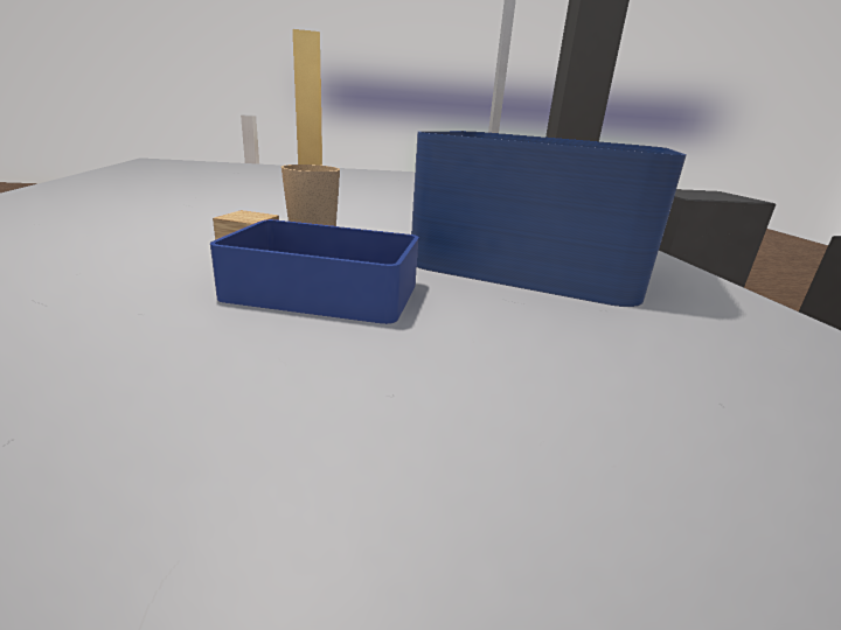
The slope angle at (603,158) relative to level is 90°.
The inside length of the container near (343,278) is 5.1 inches.
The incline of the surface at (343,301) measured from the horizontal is 90°.
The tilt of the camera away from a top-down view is 66°.
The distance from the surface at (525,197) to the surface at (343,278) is 6.6 inches.
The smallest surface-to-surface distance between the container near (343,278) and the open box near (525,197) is 1.5 inches.
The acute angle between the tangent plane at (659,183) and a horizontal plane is 90°.
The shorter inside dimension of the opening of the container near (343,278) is 3.3 inches.
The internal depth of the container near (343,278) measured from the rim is 1.5 inches.
